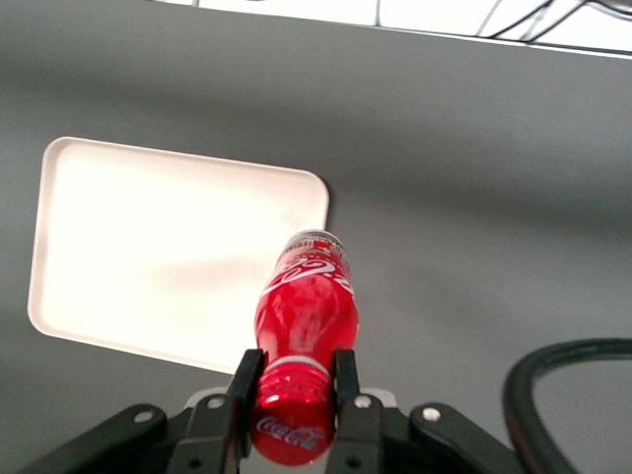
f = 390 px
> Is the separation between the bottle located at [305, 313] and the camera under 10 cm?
no
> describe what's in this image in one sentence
A black gripper holds a red Coca-Cola bottle over a grey surface, with a pale rounded tray to the left and a black cable at the lower right.
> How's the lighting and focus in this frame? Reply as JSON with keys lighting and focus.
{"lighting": "bright overall, with the pale tray and the top edge close to washed out", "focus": "mostly sharp"}
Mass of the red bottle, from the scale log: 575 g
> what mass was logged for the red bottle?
575 g
